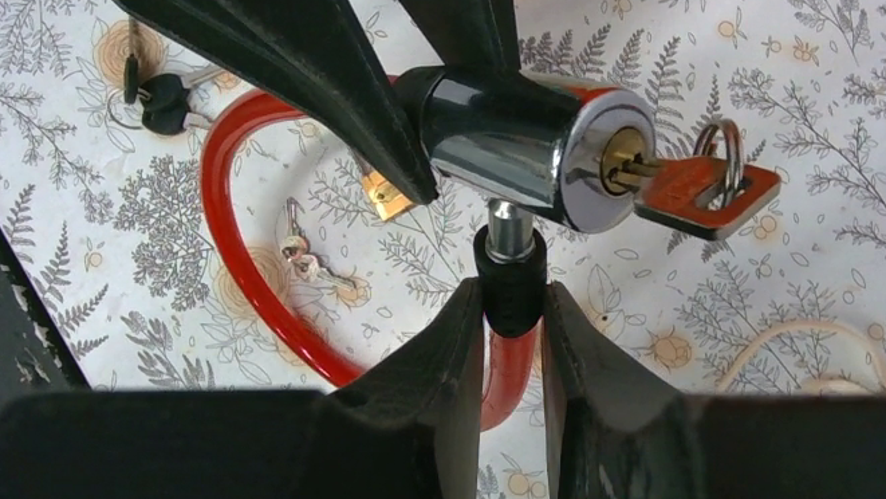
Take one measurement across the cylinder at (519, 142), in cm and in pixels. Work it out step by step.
Real size ≈ 2.2 cm
Opposite edges: (507, 199), (533, 77)
Apparent size = √((533 - 507)² + (199 - 77)²) = 125 px
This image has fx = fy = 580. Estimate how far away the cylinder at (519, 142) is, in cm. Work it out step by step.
Depth = focal length · real size / apparent size = 580 · 2.2 / 125 = 10.2 cm
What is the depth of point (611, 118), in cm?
9.4
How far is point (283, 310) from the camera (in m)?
0.30
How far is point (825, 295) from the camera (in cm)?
30.1
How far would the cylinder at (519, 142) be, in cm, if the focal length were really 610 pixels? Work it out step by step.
Depth = focal length · real size / apparent size = 610 · 2.2 / 125 = 10.7 cm
